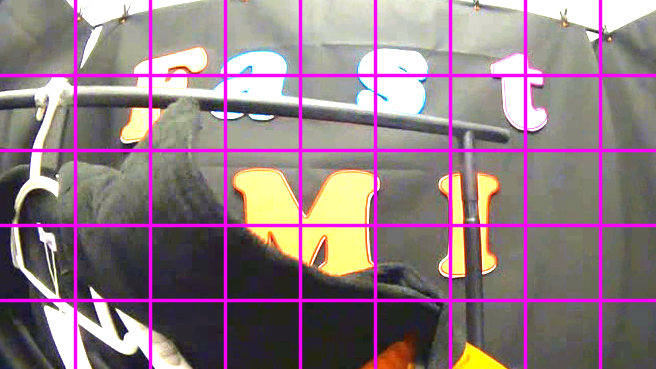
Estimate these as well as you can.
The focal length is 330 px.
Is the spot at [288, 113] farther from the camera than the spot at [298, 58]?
No.

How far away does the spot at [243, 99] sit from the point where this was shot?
Around 0.25m.

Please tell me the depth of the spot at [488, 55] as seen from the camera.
Around 0.87m.

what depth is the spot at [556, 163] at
Around 0.78m.

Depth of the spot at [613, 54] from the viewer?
Around 0.75m.

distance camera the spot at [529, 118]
Around 0.81m.

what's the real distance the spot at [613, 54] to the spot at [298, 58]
Around 1.13m.

